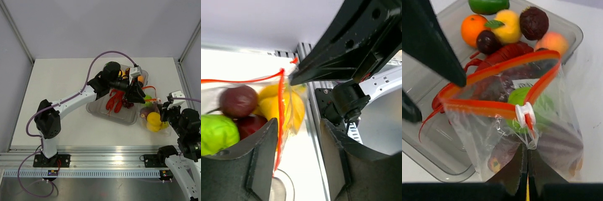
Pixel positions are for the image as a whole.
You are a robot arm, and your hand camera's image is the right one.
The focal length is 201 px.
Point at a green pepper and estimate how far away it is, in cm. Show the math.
Position in the image: (488, 4)
Endpoints: (469, 6), (509, 6)
Span in the image = 509 - 469 = 40 px
Physical span: about 9.2 cm
Depth = focal length * physical span / span in the image = 201 * 9.2 / 40 = 46.2 cm
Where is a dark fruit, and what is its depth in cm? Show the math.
Position in the image: (535, 22)
Endpoints: (519, 23), (548, 23)
Span in the image = 548 - 519 = 29 px
Physical span: about 6.5 cm
Depth = focal length * physical span / span in the image = 201 * 6.5 / 29 = 45.1 cm
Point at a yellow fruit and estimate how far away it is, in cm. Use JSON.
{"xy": [507, 25], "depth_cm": 45.5}
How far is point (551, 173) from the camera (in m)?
0.090
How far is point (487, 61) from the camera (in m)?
0.445
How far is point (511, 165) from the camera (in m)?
0.100
